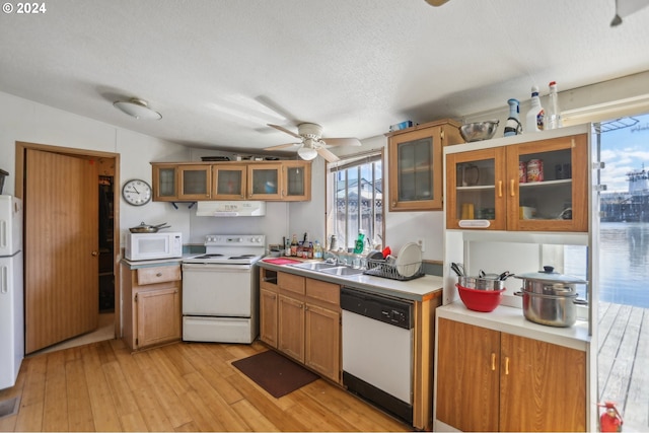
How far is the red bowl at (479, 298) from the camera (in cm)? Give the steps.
Edge pixels: (456, 285), (503, 292)
True span: about 29.3 cm
Span in pixels = sqrt((503 - 456)^2 + (292 - 285)^2) = 48 px
Focal length: about 290 px
Distance = focal length * true span / span in pixels = 290 * 29.3 / 48 = 177.0 cm
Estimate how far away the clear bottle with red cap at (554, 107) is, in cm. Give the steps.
Edge pixels: (554, 80), (554, 128)
True span: about 27.7 cm
Span in pixels = 128 - 80 = 48 px
Distance = focal length * true span / span in pixels = 290 * 27.7 / 48 = 167.4 cm
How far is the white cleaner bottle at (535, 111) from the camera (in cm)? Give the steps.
Edge pixels: (535, 86), (535, 131)
True span: about 27.0 cm
Span in pixels = 131 - 86 = 45 px
Distance = focal length * true span / span in pixels = 290 * 27.0 / 45 = 174.0 cm
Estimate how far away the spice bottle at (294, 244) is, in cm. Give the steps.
Edge pixels: (296, 233), (293, 255)
True span: about 27.4 cm
Span in pixels = sqrt((296 - 293)^2 + (255 - 233)^2) = 22 px
Distance = focal length * true span / span in pixels = 290 * 27.4 / 22 = 361.2 cm
